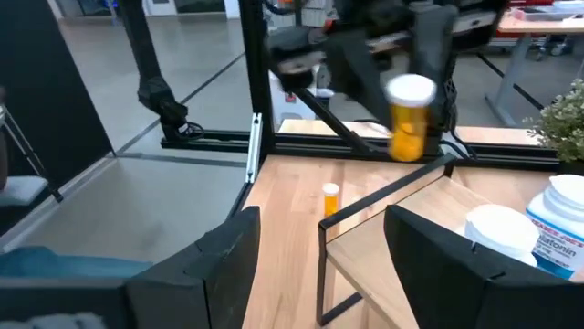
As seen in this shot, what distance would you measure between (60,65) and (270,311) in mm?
2225

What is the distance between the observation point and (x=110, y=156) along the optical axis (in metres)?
2.308

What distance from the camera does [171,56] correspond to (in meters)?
4.243

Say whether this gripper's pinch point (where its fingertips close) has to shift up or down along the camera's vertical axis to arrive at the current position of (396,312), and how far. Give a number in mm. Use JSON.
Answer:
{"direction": "down", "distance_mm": 98}

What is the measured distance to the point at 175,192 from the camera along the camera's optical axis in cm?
193.5

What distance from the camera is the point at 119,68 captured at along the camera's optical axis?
13.209 feet

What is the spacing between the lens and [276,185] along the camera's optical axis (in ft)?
1.986

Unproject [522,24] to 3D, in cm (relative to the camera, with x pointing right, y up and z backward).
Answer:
(158.8, 97.9, -201.9)

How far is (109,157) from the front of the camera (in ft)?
7.543

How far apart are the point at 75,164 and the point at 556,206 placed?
2.502 meters

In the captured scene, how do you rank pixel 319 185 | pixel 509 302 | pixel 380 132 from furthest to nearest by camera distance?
pixel 380 132
pixel 319 185
pixel 509 302

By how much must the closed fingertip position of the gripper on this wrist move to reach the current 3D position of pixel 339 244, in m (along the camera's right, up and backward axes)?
(0.036, -0.059, -0.183)

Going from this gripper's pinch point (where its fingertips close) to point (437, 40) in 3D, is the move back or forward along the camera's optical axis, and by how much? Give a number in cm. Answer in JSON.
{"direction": "forward", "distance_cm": 9.5}

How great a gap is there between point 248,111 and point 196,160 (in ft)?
2.591

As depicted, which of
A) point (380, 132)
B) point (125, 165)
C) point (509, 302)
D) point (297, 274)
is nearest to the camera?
point (509, 302)

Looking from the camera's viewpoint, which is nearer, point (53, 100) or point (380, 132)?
point (380, 132)

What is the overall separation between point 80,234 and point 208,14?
5.162 metres

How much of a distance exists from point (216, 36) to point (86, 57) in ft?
6.483

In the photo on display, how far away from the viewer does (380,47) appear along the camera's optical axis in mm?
234

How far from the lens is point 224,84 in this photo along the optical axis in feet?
11.163

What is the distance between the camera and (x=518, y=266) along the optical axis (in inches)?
2.44

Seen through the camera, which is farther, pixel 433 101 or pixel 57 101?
pixel 57 101

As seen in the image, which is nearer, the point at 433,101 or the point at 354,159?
the point at 433,101

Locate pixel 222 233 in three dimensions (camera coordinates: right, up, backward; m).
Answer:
(-0.019, -0.018, -0.080)

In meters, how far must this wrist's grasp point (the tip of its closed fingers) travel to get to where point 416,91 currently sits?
0.115

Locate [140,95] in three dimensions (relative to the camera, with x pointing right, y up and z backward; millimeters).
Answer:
(-343, 158, -660)

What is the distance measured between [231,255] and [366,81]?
0.170 m
